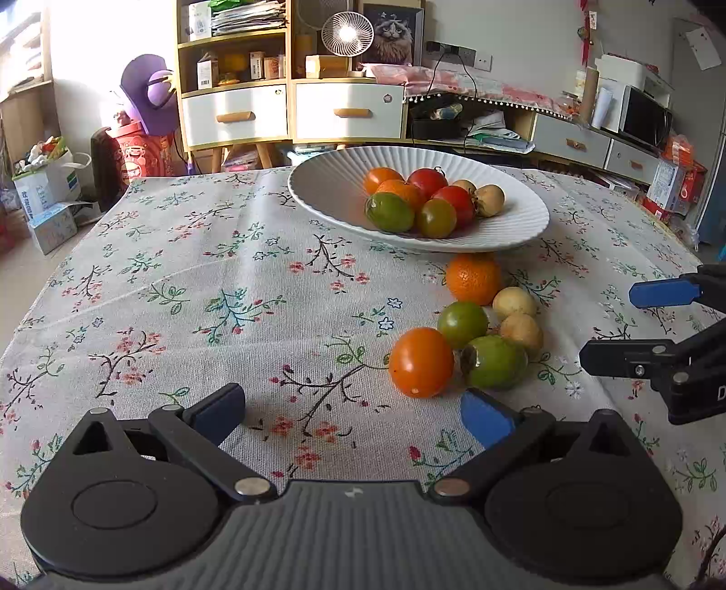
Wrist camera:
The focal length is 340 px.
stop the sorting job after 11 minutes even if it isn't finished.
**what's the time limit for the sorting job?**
11 minutes

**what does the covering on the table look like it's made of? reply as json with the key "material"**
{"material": "fabric"}

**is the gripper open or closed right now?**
it's open

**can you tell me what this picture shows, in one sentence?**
a black gripper reaches over a table with a floral cloth, where small round orange, green and tan items sit in front of a white plate holding more of them, with a cluttered room behind.

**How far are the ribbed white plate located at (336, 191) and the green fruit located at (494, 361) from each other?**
19.3 centimetres

